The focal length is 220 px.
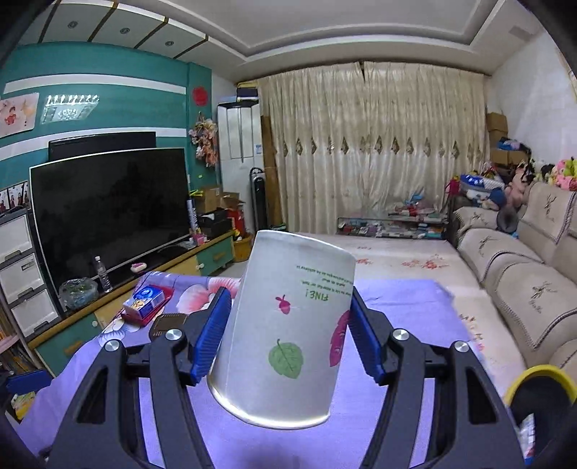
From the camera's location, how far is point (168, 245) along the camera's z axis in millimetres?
1735

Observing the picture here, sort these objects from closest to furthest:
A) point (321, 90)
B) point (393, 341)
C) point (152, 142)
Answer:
point (393, 341) → point (152, 142) → point (321, 90)

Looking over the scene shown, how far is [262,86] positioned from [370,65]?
1.456 metres

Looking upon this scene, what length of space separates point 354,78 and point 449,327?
2.792 m

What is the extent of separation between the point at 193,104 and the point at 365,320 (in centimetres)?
268.4

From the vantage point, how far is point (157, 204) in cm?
161.5

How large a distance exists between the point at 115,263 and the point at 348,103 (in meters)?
2.847

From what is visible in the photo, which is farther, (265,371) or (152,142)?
(152,142)

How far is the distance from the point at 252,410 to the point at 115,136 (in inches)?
76.85

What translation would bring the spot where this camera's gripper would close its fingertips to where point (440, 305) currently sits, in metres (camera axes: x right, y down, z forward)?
(0.246, 0.075, 0.152)

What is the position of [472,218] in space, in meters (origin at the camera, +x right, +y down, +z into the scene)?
(1.579, -0.149, 1.387)

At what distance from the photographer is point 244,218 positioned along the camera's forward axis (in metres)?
2.474

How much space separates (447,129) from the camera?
1.849m

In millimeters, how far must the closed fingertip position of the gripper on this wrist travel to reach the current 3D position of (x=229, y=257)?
2105

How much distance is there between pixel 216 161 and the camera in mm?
2328

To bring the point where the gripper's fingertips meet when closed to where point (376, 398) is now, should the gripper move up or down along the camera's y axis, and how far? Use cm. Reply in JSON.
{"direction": "down", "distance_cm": 13.3}

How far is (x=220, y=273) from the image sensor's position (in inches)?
78.73

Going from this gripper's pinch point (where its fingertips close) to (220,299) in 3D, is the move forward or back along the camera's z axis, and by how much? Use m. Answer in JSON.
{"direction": "back", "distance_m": 0.032}

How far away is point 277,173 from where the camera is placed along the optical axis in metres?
2.807

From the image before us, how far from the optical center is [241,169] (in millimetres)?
2427

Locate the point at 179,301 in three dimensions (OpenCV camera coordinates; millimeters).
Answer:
(-201, 123, 370)

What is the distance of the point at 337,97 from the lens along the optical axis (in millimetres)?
2251

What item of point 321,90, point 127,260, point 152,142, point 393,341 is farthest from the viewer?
point 321,90

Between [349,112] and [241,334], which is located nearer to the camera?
[241,334]

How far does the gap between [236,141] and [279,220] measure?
1128mm

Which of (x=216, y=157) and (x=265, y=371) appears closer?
(x=265, y=371)

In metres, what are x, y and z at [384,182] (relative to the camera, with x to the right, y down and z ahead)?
(1.174, -0.645, 2.433)
